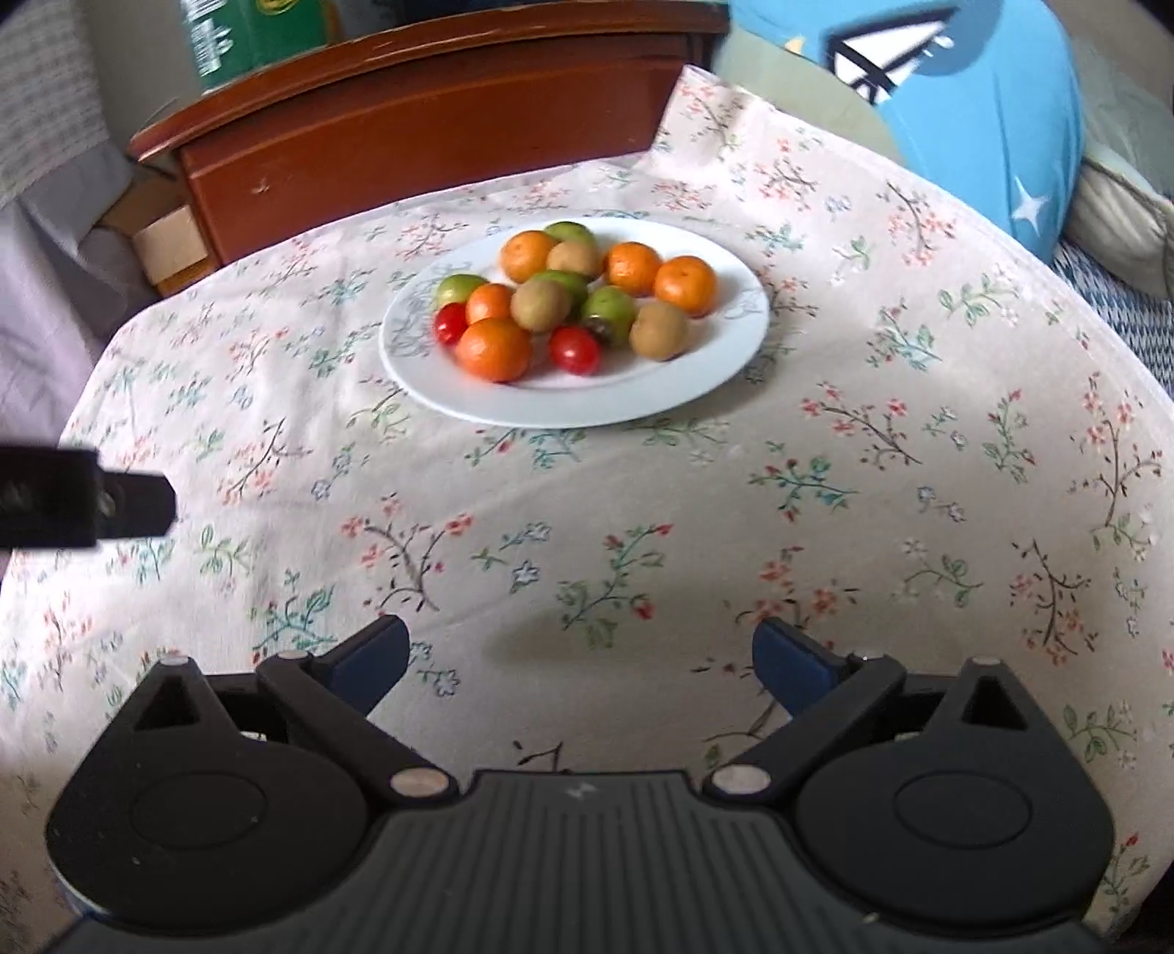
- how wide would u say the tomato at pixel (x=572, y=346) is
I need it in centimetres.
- 2.3cm
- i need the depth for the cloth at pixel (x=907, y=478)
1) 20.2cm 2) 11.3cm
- 1
